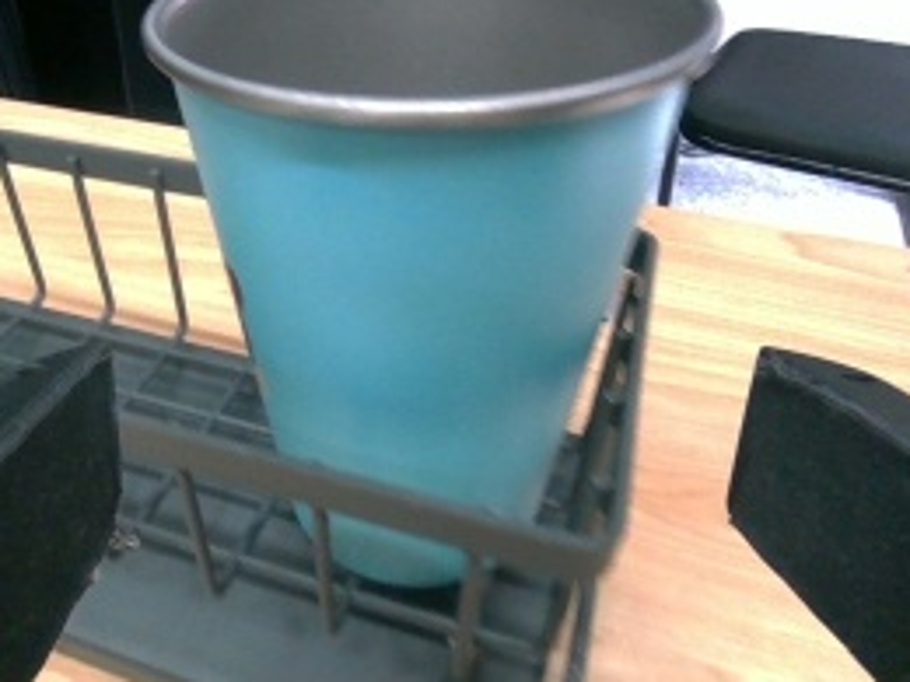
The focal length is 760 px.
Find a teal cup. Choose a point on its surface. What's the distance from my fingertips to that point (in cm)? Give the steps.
Where the fingertips would meet: at (409, 397), depth ≈ 11.2 cm
Teal cup: at (428, 82), depth ≈ 16.0 cm
Ahead = object depth - fingertip depth = 16.0 - 11.2 = 4.8 cm
Right of the fingertips ≈ 0.8 cm
Down from the fingertips ≈ -6.3 cm
Total distance = √(ahead² + right² + down²) = √(4.8² + 0.8² + (-6.3)²) = 8.0 cm
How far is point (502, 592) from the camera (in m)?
0.19
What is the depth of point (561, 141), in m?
0.09
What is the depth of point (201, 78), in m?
0.10
